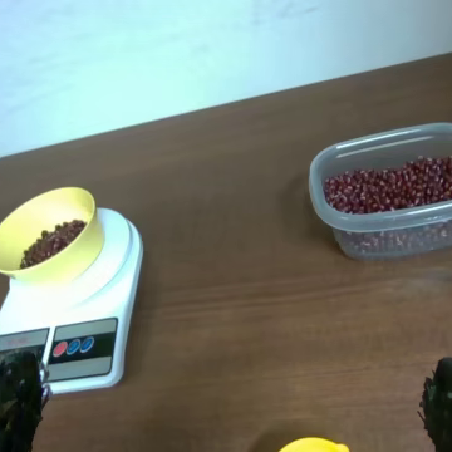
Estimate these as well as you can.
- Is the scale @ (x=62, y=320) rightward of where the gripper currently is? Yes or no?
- no
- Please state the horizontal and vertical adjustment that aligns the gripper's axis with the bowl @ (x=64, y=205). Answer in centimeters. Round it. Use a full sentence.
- To center the bowl @ (x=64, y=205) on the tool axis, the gripper moves 20 cm to the left and 10 cm down.
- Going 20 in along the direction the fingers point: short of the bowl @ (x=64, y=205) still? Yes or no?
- no
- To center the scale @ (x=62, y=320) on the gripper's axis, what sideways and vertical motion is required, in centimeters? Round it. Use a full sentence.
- The in-plane displacement from the gripper axis to the scale @ (x=62, y=320) amounts to 18 cm to the left and 18 cm down.
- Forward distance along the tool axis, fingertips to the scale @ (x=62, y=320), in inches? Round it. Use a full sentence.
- The fingertips would draw level with the scale @ (x=62, y=320) after a forward move of 10 in.
